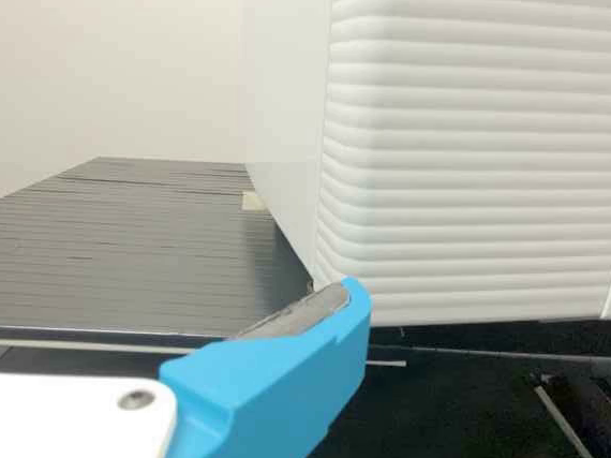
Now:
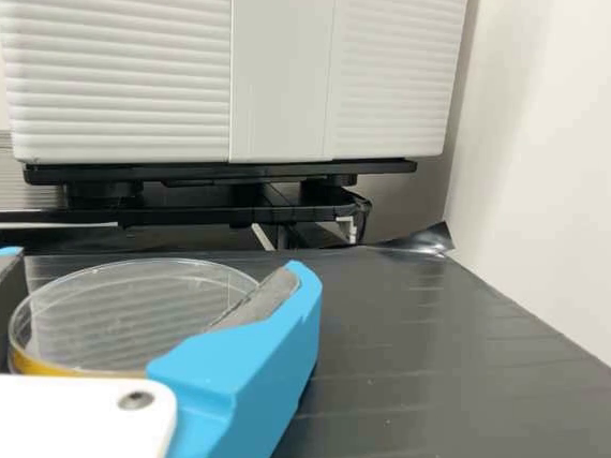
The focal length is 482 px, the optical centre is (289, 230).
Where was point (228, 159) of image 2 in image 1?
[601, 314]
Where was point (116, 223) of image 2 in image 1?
[404, 363]
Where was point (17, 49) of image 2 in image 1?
[367, 188]
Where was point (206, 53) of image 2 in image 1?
[609, 176]
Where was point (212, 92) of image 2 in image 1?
[604, 229]
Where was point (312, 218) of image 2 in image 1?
out of view
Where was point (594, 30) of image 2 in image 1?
out of view
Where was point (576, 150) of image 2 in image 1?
out of view
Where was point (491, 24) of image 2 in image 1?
out of view
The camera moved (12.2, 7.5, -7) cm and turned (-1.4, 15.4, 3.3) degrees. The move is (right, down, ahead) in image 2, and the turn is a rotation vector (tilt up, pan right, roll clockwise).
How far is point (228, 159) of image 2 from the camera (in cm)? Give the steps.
Match in image 1: (601, 314)
Lens distortion: small
With the camera's turn undone = (601, 314) rotated by (1.4, -15.4, -3.3) degrees = (444, 280)
Disparity in x = 444 − 228 = 216 px
Pixels from centre = 444 − 289 = 155 px
Depth = (focal length × move right − pixels from centre × move ahead) / disparity = (482 × 12.2 − 155 × (-7)) / 216 = (5880.4 − (-1085)) / 216 = 6965.4 / 216 = 32.2 cm
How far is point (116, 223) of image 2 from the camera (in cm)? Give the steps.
Match in image 1: (404, 363)
Lens distortion: small
With the camera's turn undone = (404, 363) rotated by (1.4, -15.4, -3.3) degrees = (279, 344)
Disparity in x = 279 − 116 = 163 px
Pixels from centre = 279 − 289 = -10 px
Depth = (focal length × move right − pixels from centre × move ahead) / disparity = (482 × 12.2 − (-10) × (-7)) / 163 = (5880.4 − 70) / 163 = 5810.4 / 163 = 35.6 cm
